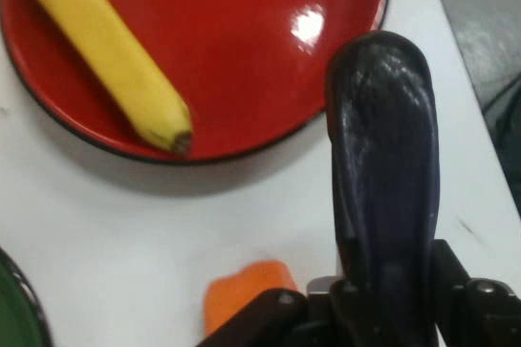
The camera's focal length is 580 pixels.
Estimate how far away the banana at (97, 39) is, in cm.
32.8
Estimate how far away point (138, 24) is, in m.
0.380
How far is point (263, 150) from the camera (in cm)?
33.4
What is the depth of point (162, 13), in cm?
38.1
